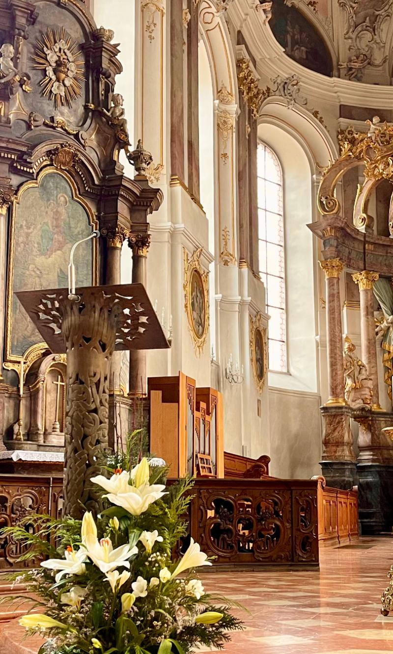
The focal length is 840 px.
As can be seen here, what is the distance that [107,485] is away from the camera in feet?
7.59

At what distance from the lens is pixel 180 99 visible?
14.6 m

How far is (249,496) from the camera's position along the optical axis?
8812mm

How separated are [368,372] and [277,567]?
38.8ft

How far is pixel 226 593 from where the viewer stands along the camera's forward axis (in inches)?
238

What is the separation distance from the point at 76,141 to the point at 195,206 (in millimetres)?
4630

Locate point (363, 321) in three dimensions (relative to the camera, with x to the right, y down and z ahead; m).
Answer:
(3.98, -0.13, 20.06)

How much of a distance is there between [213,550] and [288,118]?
16145 mm

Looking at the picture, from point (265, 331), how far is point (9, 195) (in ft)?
34.5

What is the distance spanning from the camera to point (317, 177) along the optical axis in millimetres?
22703

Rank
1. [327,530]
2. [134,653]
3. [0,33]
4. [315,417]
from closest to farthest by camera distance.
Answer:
[134,653] < [0,33] < [327,530] < [315,417]

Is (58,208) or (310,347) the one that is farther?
(310,347)

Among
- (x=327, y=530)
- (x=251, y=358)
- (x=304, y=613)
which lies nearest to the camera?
(x=304, y=613)

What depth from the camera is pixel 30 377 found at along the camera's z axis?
952cm

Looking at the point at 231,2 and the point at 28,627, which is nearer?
the point at 28,627

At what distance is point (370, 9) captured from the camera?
23719 millimetres

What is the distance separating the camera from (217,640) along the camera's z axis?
2387 mm

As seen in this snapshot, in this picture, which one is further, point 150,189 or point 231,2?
point 231,2

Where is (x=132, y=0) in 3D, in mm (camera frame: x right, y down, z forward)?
(-1080, -5545, 14312)

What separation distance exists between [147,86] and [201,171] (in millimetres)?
3909

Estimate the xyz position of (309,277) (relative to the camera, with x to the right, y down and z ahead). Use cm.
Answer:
(298, -131, 2222)

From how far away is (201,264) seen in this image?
15.0m

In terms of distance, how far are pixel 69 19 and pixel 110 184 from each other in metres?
2.22
